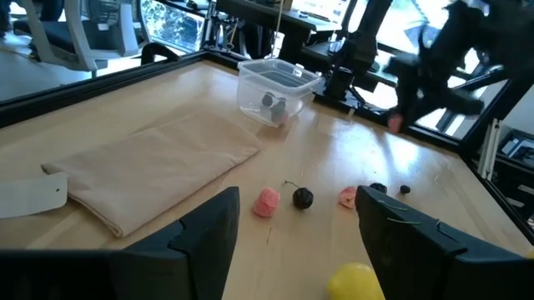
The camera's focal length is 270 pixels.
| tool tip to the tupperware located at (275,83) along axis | 36.3 centimetres |
